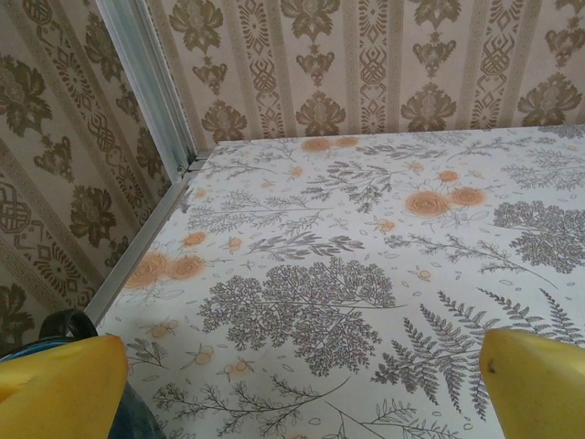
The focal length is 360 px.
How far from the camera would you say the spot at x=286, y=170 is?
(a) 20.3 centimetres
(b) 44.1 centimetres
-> b
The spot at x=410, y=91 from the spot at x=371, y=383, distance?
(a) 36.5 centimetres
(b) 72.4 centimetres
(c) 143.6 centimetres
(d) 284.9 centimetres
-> a
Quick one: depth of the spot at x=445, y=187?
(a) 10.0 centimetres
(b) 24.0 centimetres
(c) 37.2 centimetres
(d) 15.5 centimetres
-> c
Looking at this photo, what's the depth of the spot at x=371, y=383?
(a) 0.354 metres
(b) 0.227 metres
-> b
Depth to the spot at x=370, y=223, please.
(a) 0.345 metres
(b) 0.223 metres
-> a
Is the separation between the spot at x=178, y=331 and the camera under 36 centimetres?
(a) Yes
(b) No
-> a
